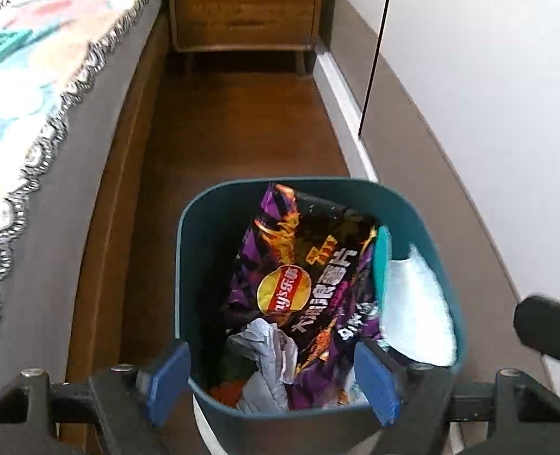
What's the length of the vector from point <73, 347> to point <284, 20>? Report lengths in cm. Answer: 121.8 centimetres
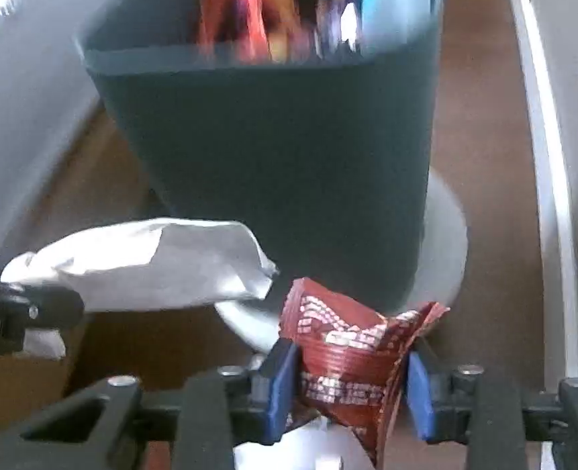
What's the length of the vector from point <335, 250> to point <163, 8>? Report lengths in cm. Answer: 24.0 centimetres
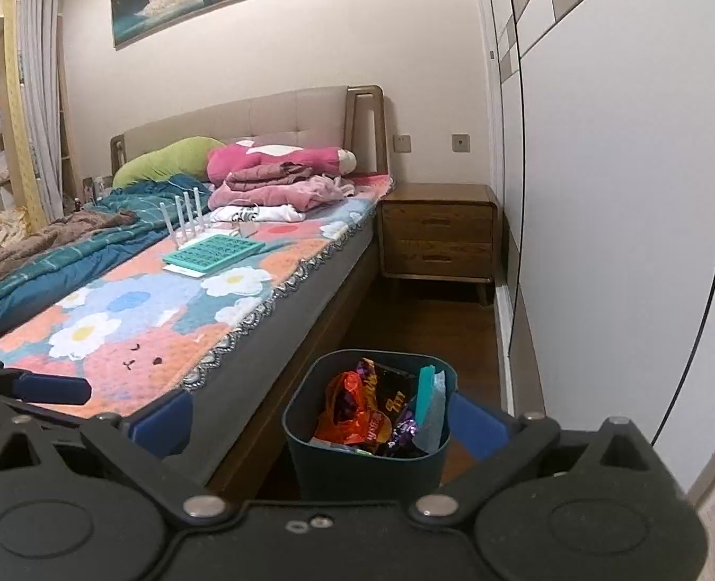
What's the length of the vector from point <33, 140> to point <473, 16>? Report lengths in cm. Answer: 294.7 centimetres
